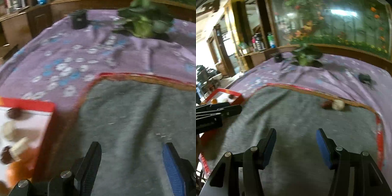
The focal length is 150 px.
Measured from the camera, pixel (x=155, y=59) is 31 cm away.
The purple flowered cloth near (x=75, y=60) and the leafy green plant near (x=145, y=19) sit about 21 cm from each other.
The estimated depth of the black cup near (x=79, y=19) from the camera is 45 cm.
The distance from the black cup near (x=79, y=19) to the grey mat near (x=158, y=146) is 45 cm.
